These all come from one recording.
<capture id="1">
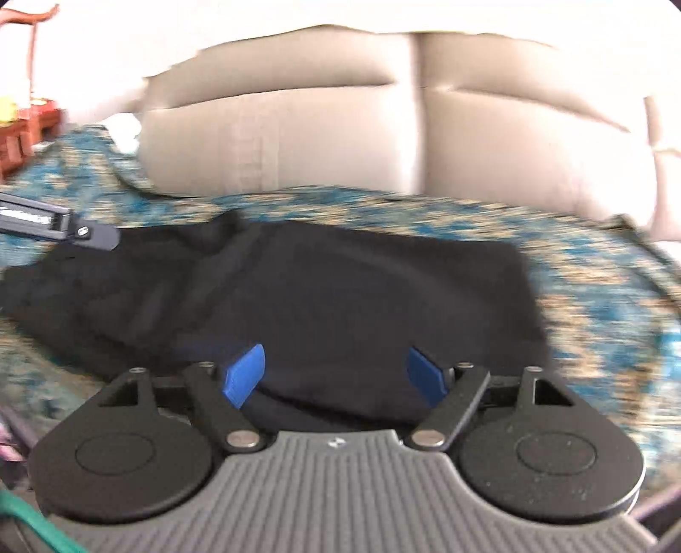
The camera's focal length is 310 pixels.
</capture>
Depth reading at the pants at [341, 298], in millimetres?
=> 277 millimeters
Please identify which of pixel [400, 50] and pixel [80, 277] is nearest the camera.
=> pixel [80, 277]
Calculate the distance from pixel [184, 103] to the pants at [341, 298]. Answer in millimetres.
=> 656 millimeters
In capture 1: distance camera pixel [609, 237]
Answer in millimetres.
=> 407 millimeters
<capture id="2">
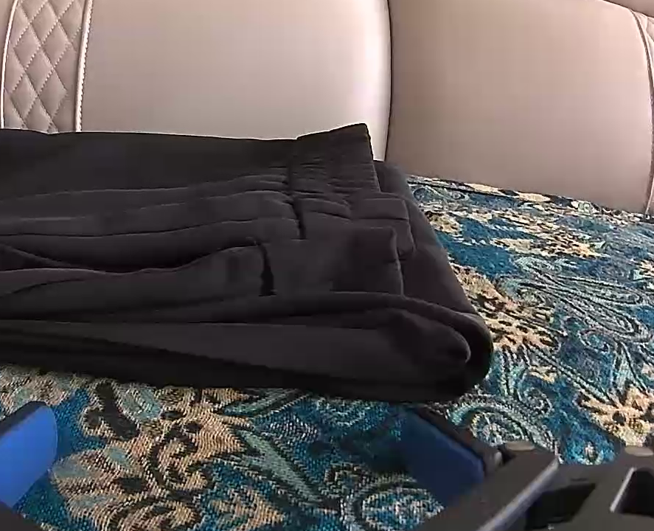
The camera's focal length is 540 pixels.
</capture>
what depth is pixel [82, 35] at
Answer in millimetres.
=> 448 millimeters
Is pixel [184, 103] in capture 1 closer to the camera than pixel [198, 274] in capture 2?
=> no
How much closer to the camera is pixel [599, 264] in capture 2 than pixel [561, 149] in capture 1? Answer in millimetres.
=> 195 millimeters
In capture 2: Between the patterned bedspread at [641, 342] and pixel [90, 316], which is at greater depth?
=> the patterned bedspread at [641, 342]
